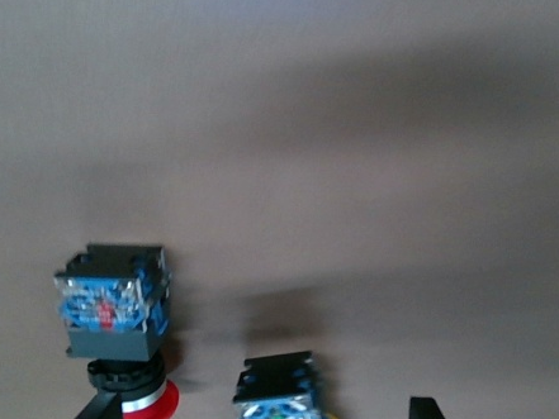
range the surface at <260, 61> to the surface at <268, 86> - 9 mm
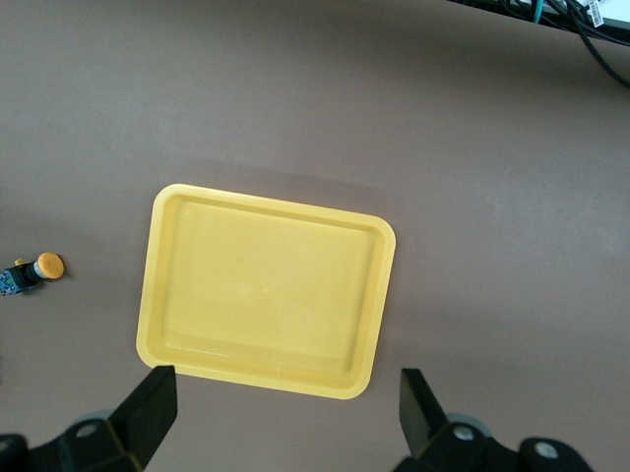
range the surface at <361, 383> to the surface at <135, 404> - 460 mm
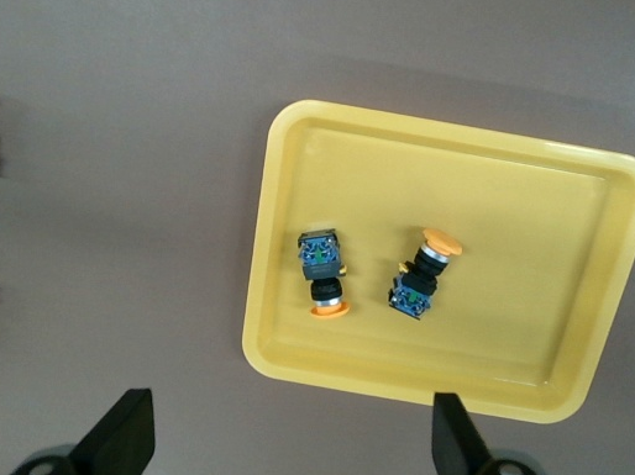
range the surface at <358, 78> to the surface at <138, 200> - 235 mm
